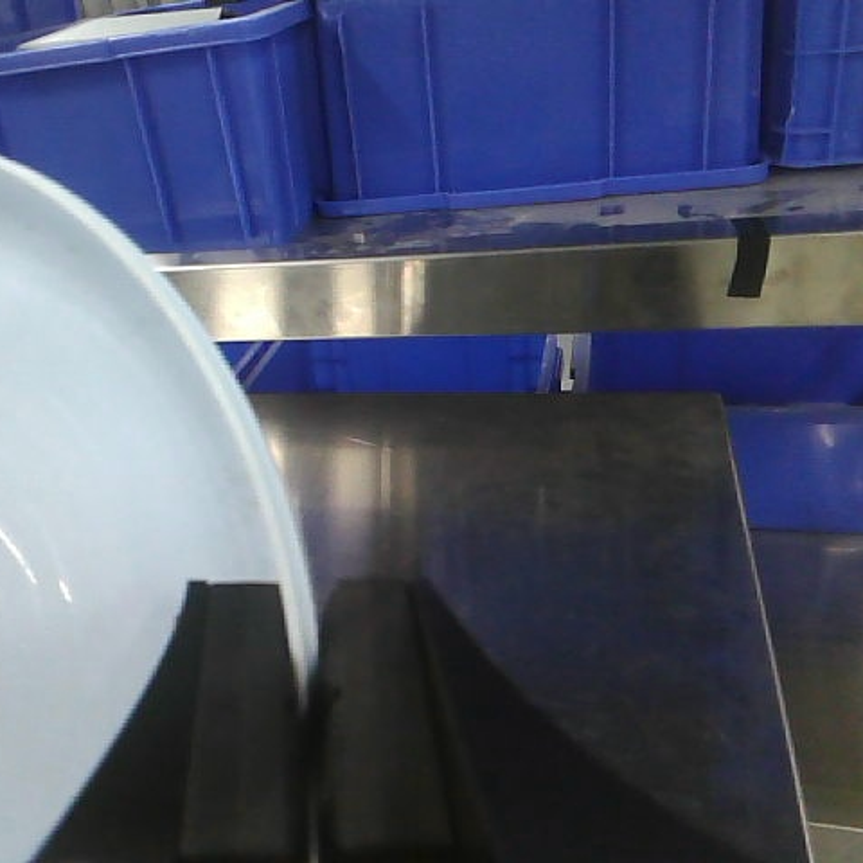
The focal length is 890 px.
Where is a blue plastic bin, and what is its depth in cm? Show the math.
Location: (466, 103)
Edges: (328, 108), (757, 100)
Size in the image = √((757 − 328)² + (108 − 100)²) = 429 px
True size ≈ 32.0 cm
Depth = focal length × true size / size in the image = 890 × 32.0 / 429 = 66.4 cm
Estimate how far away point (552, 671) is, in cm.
38.2
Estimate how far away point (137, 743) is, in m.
0.084
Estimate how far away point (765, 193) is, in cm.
62.7
